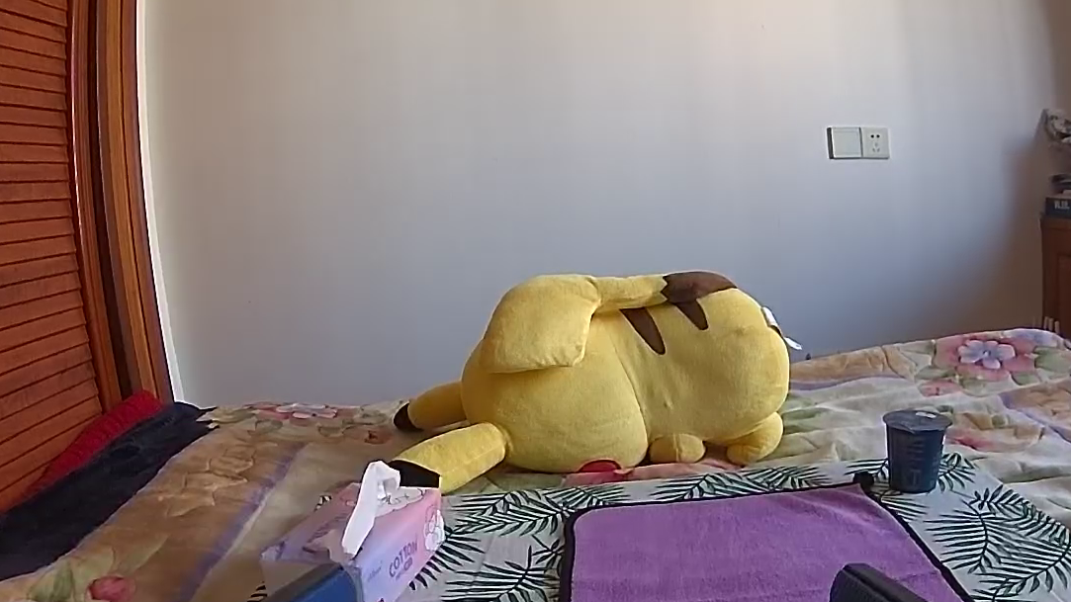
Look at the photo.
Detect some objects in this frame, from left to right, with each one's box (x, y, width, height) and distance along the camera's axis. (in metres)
- yellow plush toy: [396, 273, 393, 218], 0.755 m
- white wall socket: [828, 127, 35, 32], 1.646 m
- white wall socket: [859, 127, 32, 33], 1.646 m
- dark blue cup: [883, 409, 68, 84], 0.600 m

